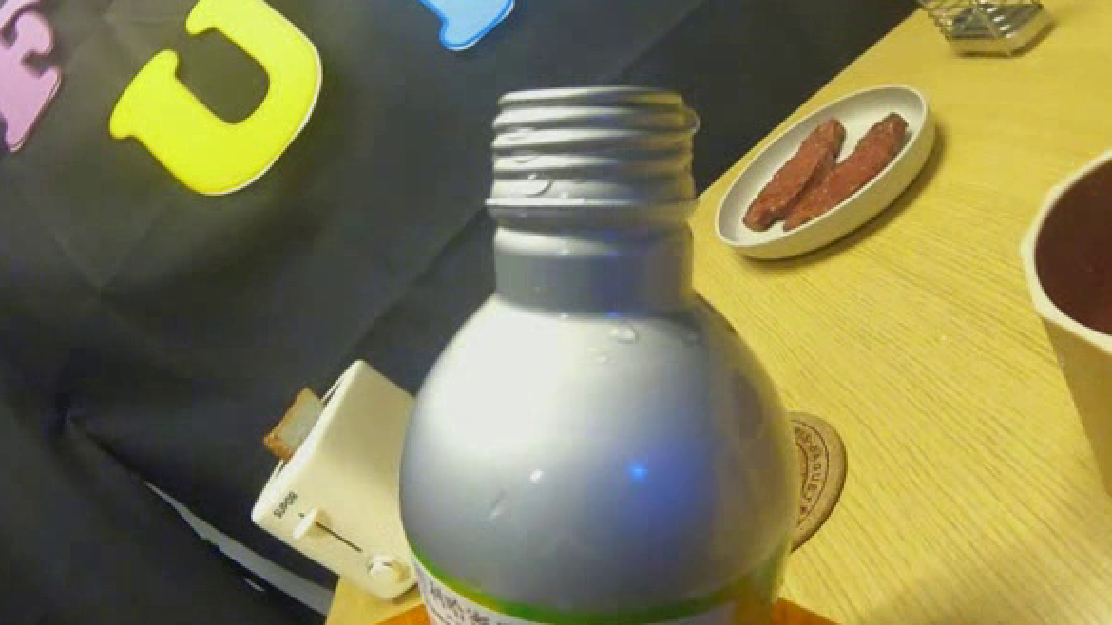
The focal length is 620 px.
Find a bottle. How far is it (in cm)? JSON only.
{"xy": [599, 458], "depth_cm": 7.5}
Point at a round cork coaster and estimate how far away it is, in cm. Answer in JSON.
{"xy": [820, 443], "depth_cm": 27.7}
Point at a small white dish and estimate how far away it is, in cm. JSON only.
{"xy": [879, 101], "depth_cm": 44.6}
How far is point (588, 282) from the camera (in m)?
0.080
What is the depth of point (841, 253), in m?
0.386
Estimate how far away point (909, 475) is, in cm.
22.9
